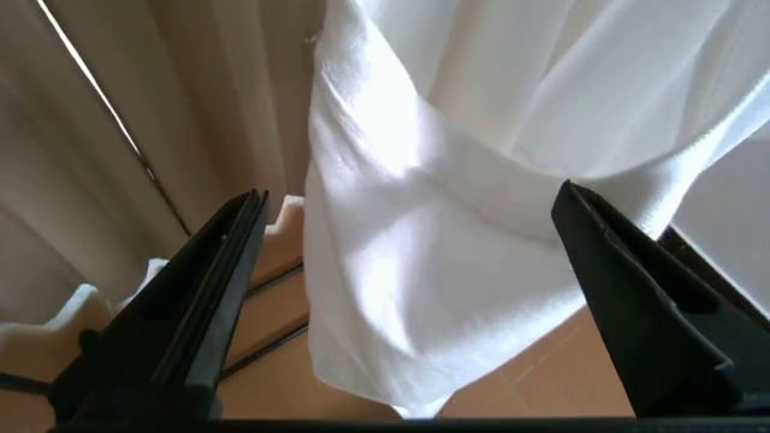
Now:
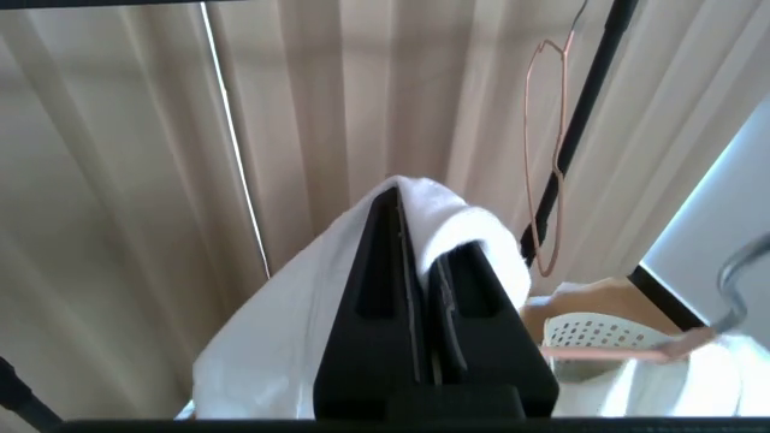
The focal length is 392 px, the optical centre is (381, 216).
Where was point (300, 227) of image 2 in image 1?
[146, 51]
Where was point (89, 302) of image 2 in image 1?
out of view
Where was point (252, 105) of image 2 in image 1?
out of view
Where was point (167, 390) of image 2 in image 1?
[37, 278]
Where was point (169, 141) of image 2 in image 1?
out of view
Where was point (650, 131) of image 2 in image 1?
out of view
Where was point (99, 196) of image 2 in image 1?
out of view
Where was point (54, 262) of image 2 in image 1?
out of view
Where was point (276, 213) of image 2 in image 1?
[101, 28]
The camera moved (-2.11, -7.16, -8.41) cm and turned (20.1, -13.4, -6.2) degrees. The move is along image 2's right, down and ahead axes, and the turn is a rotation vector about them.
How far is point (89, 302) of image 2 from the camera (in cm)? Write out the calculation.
In image 1: out of view, so can't triangulate
Estimated depth ≈ 72.5 cm
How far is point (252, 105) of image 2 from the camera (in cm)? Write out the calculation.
In image 1: out of view, so can't triangulate
Estimated depth ≈ 58.9 cm
